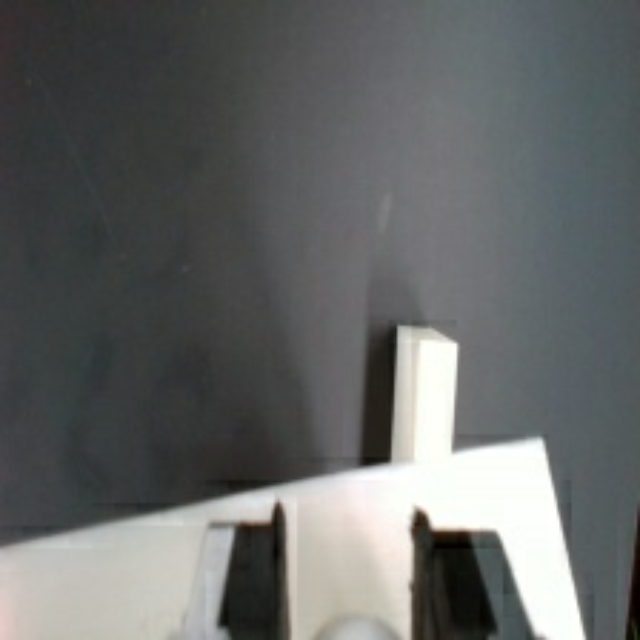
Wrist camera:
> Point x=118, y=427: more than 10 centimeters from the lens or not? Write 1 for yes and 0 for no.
1
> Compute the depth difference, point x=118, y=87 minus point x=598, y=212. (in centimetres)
Estimated -6.9 centimeters.
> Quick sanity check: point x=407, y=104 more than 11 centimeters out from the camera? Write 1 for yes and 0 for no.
1
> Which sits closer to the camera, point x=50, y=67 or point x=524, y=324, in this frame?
It looks like point x=50, y=67 is nearer.
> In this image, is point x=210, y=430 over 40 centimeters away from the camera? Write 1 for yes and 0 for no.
0
